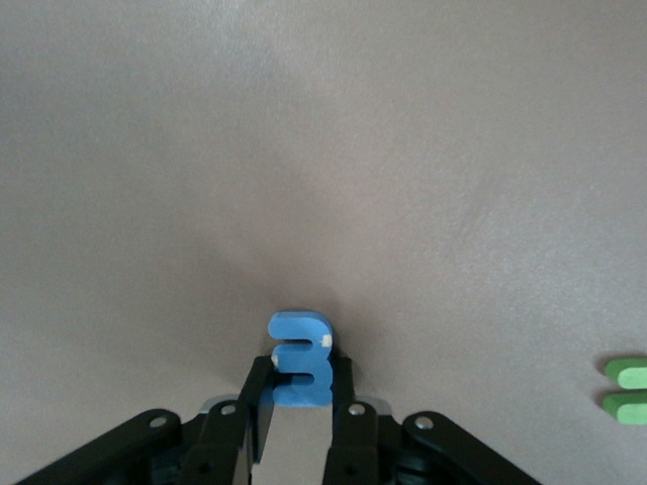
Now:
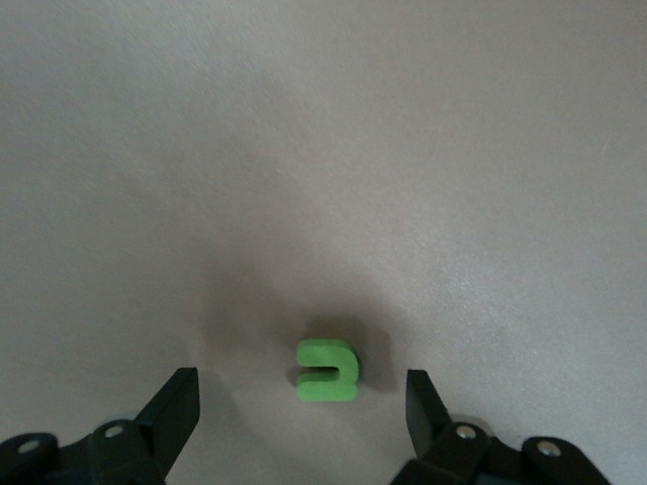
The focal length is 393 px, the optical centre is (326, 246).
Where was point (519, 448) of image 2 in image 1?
on the gripper
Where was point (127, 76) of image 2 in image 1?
[447, 104]
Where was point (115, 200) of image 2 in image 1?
[431, 230]
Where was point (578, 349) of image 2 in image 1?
out of view
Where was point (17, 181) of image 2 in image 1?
[336, 217]
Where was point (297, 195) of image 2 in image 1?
[620, 212]
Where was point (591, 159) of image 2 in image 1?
out of view
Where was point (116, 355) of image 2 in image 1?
[426, 382]
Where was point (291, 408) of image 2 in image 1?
[603, 430]
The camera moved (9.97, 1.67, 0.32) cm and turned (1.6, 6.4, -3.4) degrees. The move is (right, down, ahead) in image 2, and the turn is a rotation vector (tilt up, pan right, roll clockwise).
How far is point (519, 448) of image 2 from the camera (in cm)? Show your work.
In image 1: it moves with the camera, so can't triangulate
Depth by eye ≈ 16.4 cm
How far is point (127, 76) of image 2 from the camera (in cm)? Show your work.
In image 1: (447, 104)
Lens distortion: small
With the camera's turn undone = (447, 104) rotated by (-1.6, -6.4, 3.4) degrees = (407, 126)
Disparity in x = 407 - 127 = 280 px
Pixels from centre = 407 - 326 = 81 px
Depth = (focal length * move right - pixels from centre * move ahead) / disparity = (393 * 9.97 - 81 * 0.32) / 280 = (3918.21 - 25.92) / 280 = 3892.29 / 280 = 13.9 cm
